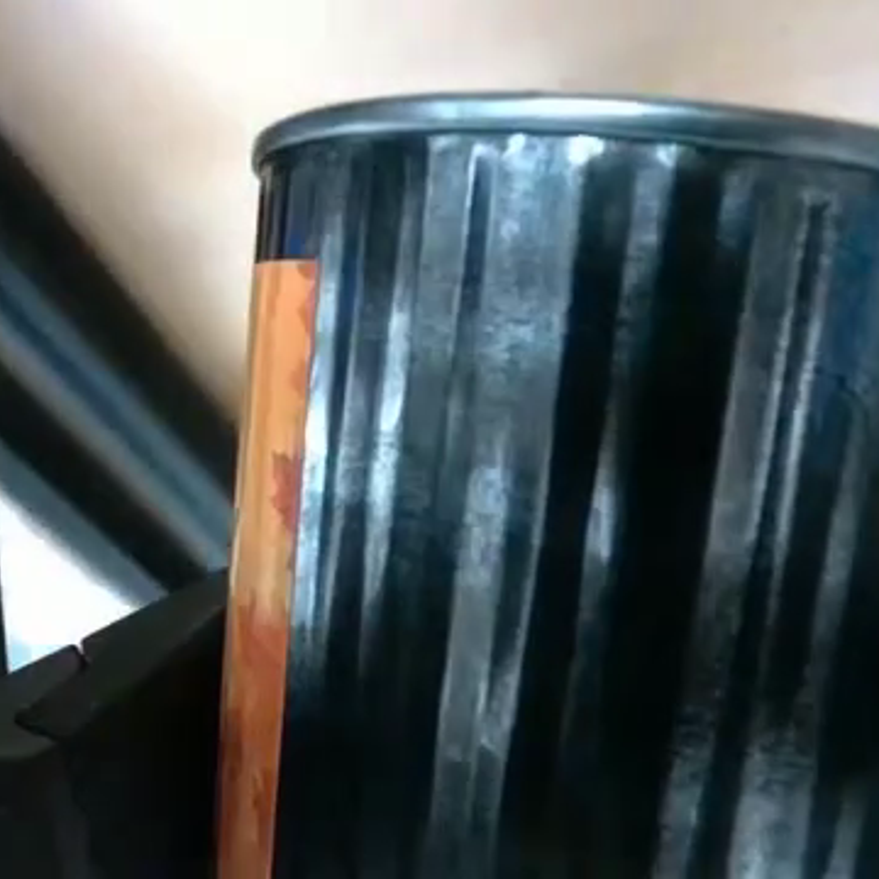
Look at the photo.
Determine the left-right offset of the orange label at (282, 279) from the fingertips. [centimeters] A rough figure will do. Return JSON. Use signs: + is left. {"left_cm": 3}
